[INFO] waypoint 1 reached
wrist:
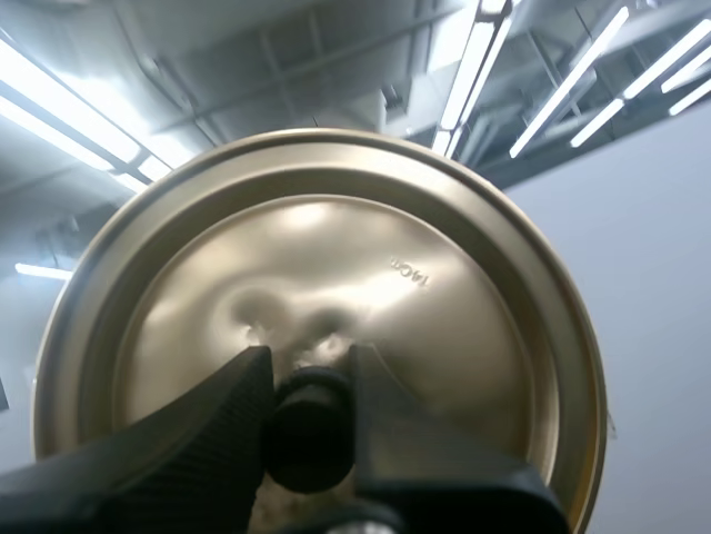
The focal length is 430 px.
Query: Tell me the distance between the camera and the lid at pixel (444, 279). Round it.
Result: approximately 14 cm
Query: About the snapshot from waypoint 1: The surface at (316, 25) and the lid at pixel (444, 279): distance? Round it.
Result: approximately 210 cm
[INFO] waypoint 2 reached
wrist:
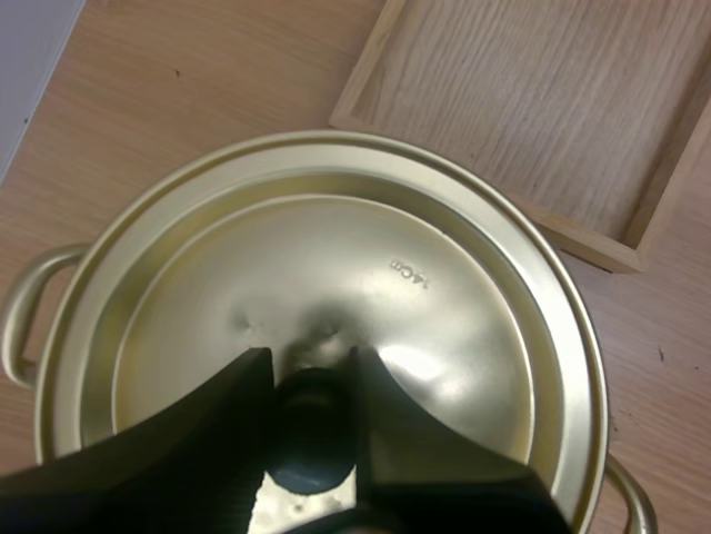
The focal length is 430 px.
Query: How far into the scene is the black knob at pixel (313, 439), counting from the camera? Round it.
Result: approximately 12 cm
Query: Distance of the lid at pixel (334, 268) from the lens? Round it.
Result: approximately 14 cm
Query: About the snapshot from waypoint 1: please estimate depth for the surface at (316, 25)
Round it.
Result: approximately 193 cm
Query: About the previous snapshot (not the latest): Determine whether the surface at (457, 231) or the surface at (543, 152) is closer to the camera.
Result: the surface at (457, 231)
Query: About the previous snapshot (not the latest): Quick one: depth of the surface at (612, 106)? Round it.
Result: approximately 433 cm
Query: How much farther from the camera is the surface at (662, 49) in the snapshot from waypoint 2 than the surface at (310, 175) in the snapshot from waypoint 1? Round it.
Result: 7 cm
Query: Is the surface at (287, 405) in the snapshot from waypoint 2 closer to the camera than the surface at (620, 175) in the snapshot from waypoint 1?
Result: yes
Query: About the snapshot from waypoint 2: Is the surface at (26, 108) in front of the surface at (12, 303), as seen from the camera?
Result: no
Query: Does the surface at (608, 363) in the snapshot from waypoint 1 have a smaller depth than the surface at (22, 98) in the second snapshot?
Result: no
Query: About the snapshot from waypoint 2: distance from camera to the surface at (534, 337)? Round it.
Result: approximately 14 cm
